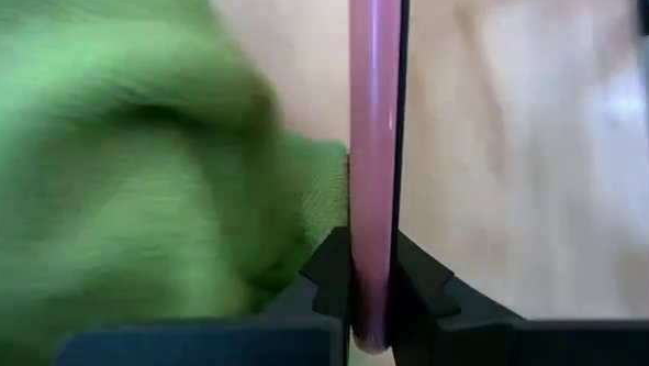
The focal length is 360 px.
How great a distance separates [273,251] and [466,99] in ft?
0.48

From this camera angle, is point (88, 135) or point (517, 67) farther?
point (517, 67)

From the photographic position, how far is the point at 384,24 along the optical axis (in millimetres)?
64

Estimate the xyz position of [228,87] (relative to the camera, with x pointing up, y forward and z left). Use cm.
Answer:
(3.2, 11.9, 3.2)

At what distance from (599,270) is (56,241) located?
298 mm

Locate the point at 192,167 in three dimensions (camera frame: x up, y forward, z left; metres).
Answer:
(0.005, 0.120, 0.044)

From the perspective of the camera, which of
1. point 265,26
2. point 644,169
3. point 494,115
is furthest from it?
point 644,169

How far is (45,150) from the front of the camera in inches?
3.89

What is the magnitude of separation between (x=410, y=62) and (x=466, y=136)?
52 mm

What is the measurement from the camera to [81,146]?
0.342ft

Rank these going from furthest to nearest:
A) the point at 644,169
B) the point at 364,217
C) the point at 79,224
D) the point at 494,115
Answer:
the point at 644,169 → the point at 494,115 → the point at 79,224 → the point at 364,217

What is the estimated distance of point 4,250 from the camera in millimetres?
94

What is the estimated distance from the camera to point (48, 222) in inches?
3.93

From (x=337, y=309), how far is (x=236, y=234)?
70 mm

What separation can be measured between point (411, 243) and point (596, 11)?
0.36m

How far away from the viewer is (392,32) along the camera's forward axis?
0.06m

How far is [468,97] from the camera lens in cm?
20.6

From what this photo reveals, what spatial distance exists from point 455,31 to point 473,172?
0.09 meters

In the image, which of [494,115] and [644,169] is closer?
[494,115]

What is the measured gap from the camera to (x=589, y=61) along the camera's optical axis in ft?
0.95

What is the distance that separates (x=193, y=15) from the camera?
12.6 cm

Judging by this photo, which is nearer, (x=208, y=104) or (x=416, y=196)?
(x=208, y=104)

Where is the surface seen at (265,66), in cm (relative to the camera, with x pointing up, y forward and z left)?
(4.9, 14.9, 2.5)
